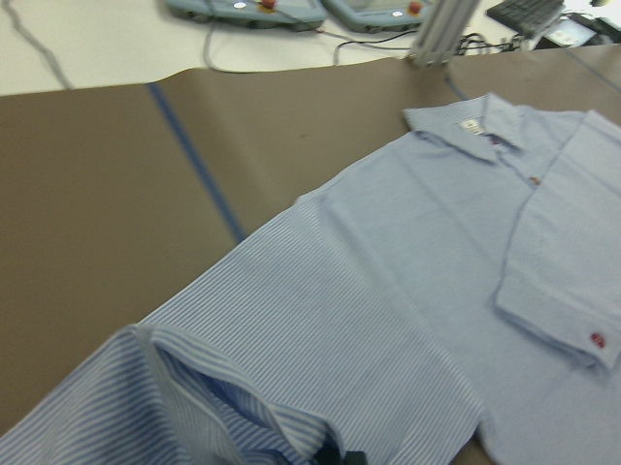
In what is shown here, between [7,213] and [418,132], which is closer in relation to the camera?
[7,213]

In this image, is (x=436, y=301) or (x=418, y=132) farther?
(x=418, y=132)

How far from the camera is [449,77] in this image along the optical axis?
650 mm

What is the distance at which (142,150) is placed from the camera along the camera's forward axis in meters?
0.393

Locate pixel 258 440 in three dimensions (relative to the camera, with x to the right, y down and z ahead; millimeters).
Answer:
(-23, 90, 198)

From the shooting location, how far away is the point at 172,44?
71.8cm

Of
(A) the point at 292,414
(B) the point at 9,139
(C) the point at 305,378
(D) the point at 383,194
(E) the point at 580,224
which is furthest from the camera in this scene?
(E) the point at 580,224

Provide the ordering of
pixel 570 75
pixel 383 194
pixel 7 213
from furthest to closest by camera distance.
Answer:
pixel 570 75
pixel 383 194
pixel 7 213

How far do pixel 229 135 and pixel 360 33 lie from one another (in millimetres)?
610

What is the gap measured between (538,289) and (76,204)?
390 millimetres

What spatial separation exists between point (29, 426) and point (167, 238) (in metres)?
0.148

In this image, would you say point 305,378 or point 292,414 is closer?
point 292,414

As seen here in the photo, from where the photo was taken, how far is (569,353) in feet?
1.175

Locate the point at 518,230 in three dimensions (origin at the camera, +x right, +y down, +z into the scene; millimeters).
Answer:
(208, -5, 453)

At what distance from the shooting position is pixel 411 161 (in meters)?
0.487

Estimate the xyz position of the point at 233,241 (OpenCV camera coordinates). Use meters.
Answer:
(-0.061, 0.005, 0.353)

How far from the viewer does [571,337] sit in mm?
367

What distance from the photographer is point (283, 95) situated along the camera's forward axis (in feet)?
1.666

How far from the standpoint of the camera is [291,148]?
0.448 meters

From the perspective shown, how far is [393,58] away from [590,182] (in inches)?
12.07

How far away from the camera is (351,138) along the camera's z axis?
1.602 feet

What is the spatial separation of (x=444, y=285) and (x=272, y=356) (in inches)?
6.46

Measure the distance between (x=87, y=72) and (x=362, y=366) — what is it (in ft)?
1.831
